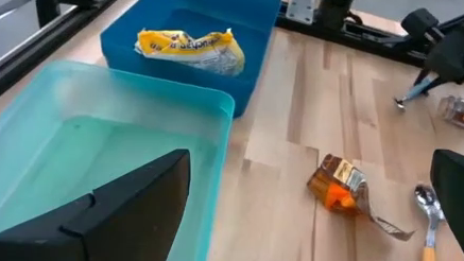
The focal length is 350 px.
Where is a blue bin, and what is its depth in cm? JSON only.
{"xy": [195, 3], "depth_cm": 60.2}
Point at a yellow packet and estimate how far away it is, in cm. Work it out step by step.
Location: (211, 52)
Opposite edges: (136, 51), (242, 51)
Size in the image = 242 - 136 = 106 px
Physical size ≈ 12.3 cm
Depth = focal length × physical size / size in the image = 350 × 12.3 / 106 = 40.6 cm
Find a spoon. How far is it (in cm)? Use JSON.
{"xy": [424, 193], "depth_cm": 41.2}
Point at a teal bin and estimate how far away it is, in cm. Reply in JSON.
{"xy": [96, 119], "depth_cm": 37.8}
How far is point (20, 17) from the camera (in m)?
1.831
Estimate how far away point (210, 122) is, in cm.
38.5
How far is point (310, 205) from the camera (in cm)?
36.8
